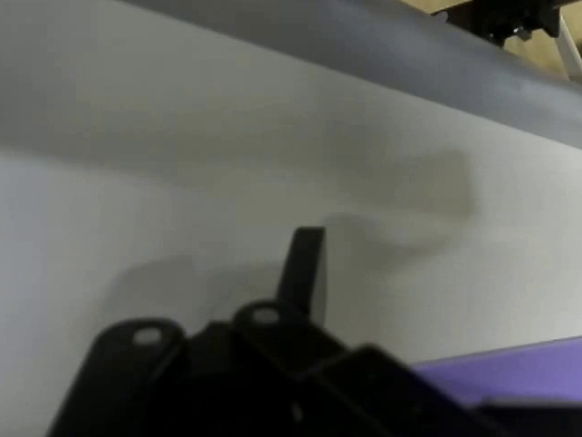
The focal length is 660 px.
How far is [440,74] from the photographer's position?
214 millimetres

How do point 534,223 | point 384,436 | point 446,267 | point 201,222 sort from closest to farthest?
point 384,436
point 201,222
point 446,267
point 534,223

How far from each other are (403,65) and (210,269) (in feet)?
0.298

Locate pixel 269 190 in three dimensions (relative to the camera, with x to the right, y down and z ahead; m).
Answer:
(-0.005, -0.007, 0.169)

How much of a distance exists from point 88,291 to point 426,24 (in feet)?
0.440

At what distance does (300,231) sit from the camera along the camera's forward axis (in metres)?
0.151

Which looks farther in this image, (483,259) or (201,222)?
(483,259)

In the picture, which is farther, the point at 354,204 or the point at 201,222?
the point at 354,204

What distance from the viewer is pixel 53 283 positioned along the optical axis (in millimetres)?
137

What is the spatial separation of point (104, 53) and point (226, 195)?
41mm

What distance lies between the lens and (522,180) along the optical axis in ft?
0.795

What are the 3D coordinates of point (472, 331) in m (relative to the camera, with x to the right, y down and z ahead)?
(0.061, 0.038, 0.220)

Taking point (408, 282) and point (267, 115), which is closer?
point (267, 115)

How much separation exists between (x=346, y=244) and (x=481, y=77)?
90mm

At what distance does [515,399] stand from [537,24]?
195mm

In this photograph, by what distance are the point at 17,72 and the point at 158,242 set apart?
0.044 m

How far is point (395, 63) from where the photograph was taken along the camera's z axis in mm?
200

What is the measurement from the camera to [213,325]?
0.126 m

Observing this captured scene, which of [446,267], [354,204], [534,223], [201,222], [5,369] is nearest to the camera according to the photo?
[5,369]

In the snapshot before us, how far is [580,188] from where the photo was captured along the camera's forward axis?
0.271 meters

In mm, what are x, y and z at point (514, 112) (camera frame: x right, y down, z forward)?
(84, -40, 241)

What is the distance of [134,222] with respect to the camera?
14.7cm

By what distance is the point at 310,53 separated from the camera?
179 mm
